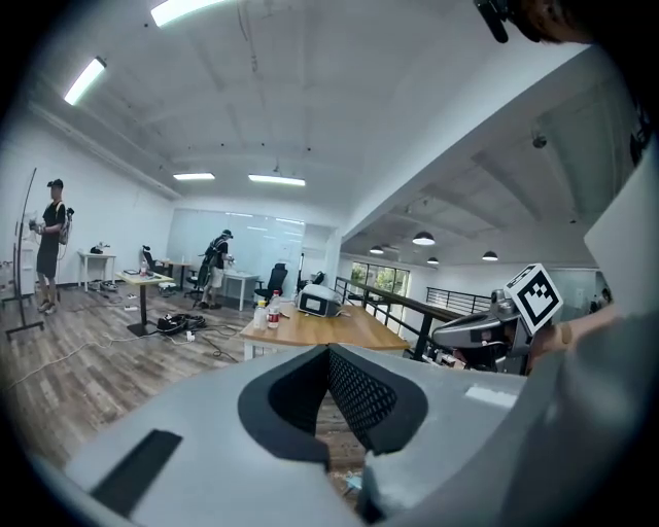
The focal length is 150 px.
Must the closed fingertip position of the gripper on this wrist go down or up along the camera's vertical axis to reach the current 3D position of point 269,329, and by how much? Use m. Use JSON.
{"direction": "down", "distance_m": 0.339}

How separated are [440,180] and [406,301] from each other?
3.428m

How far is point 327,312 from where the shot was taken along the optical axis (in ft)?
4.152

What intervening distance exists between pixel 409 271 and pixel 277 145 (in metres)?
7.454

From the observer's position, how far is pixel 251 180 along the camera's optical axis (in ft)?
13.315

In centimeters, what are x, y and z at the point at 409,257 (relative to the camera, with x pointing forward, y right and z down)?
(670.9, 377.2, -36.0)

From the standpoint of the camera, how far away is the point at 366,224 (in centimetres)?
305.4

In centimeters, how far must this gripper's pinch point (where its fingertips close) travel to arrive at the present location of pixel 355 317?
135.6

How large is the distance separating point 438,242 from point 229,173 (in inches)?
344.52

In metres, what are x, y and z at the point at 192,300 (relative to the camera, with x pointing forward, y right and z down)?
(2.959, -3.190, 0.813)

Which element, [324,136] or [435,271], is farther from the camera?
[435,271]

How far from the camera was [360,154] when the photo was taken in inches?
120.11

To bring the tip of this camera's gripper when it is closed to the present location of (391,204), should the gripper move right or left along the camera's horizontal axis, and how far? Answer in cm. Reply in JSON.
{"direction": "right", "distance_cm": 88.0}

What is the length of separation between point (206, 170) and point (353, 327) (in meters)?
5.668

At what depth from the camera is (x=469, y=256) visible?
5239 millimetres

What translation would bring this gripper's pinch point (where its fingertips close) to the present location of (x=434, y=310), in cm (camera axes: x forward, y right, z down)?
(86.6, 76.0, 27.0)

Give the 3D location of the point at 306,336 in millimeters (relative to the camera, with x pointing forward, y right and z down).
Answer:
(882, -126, 422)

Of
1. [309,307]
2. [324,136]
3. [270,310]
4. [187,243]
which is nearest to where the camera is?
[270,310]

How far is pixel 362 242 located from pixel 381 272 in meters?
1.682

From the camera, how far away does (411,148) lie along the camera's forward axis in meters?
1.335

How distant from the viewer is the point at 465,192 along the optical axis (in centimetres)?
303.5

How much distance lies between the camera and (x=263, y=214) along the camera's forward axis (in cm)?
413.4

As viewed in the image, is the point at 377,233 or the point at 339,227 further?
the point at 377,233

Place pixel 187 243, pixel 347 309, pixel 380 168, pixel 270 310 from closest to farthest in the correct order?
pixel 270 310 → pixel 347 309 → pixel 380 168 → pixel 187 243

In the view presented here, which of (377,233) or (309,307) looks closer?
(309,307)

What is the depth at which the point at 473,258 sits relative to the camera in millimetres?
5045

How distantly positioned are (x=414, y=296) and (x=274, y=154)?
323.09 inches
